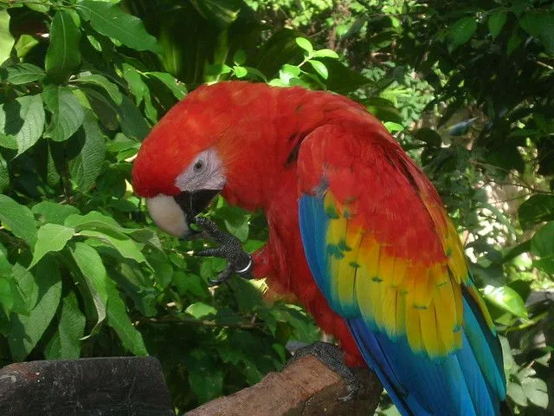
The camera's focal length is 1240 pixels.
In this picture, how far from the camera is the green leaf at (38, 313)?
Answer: 1.33m
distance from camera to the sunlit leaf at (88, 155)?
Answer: 1.46m
